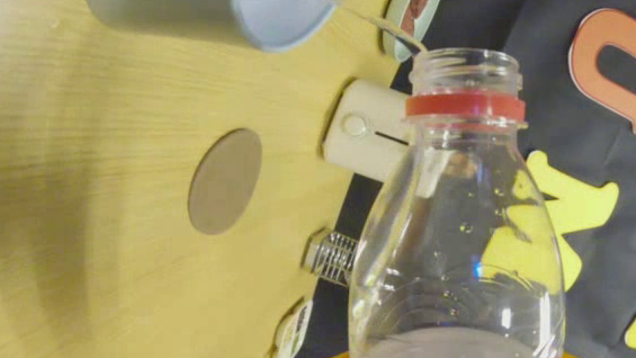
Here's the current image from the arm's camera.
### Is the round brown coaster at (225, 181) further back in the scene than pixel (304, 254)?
no

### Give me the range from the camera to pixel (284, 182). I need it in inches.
The camera is 18.9 in from pixel (284, 182).

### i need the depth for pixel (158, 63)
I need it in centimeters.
Close to 21.2 cm.

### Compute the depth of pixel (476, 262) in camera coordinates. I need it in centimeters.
Maybe 7.3 cm.

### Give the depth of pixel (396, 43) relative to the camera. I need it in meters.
It's roughly 0.556 m from the lens.

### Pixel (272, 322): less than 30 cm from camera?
no

